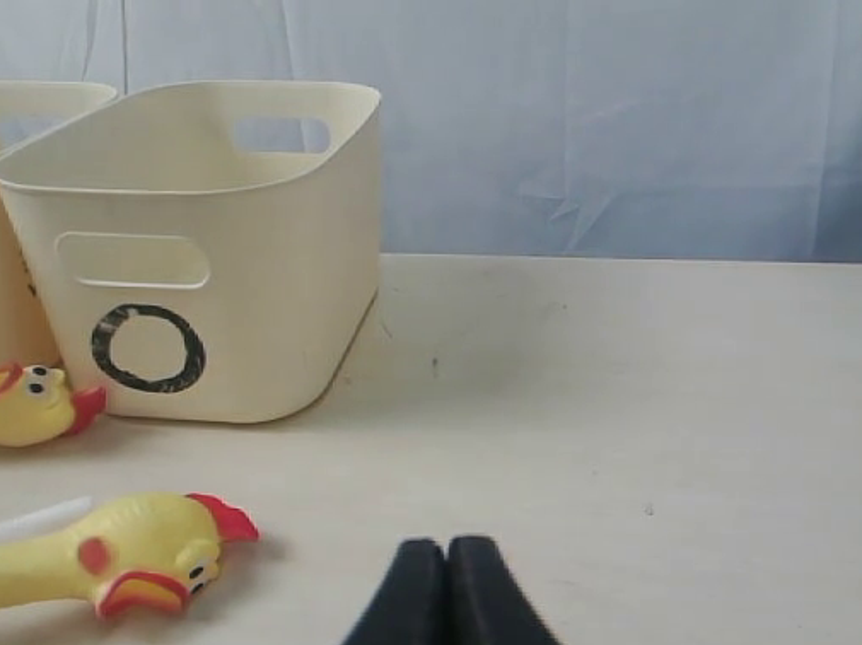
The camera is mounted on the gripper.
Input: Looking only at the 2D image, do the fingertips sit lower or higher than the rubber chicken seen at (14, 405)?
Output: In the 2D image, the fingertips appear lower than the rubber chicken seen at (14, 405).
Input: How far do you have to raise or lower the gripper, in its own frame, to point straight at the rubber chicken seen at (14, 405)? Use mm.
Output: The gripper should go 100 mm down.
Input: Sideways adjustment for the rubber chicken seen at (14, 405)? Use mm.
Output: Something like 224 mm left.
